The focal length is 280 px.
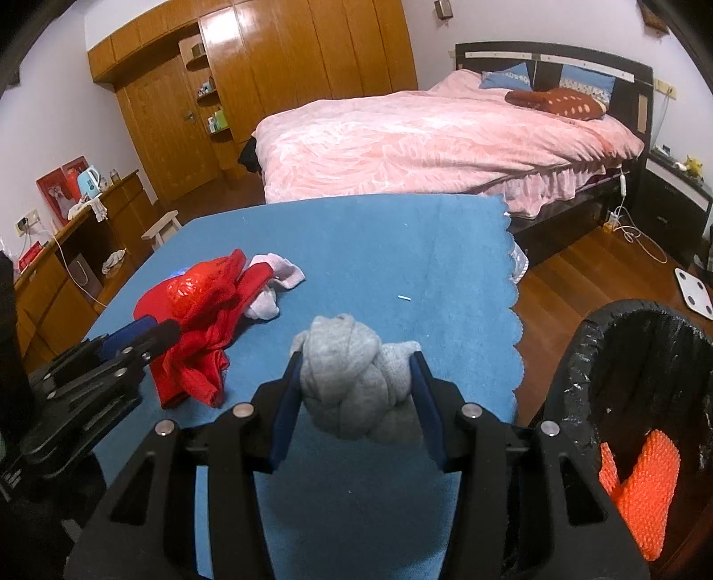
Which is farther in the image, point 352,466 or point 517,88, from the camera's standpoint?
point 517,88

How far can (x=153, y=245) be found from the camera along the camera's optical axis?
1449mm

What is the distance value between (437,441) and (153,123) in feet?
12.829

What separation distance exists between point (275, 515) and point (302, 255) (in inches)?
10.00

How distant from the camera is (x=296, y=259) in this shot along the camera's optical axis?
0.299m

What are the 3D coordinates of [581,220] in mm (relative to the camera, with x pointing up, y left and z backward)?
(309, -947, -836)

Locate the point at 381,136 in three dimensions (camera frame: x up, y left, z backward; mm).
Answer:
(365, -55, -561)

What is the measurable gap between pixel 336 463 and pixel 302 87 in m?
3.191

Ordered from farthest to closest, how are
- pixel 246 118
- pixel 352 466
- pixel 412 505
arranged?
pixel 246 118 > pixel 352 466 > pixel 412 505

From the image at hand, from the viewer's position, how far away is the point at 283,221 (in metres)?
0.378

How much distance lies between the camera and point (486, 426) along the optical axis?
0.065 metres

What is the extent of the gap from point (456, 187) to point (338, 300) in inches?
17.99

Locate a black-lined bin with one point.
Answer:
[646,379]

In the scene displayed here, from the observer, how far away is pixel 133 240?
1.378 meters

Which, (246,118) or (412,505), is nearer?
(412,505)

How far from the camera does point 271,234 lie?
0.358 m

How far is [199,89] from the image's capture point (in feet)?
6.439

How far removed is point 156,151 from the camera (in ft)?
7.798
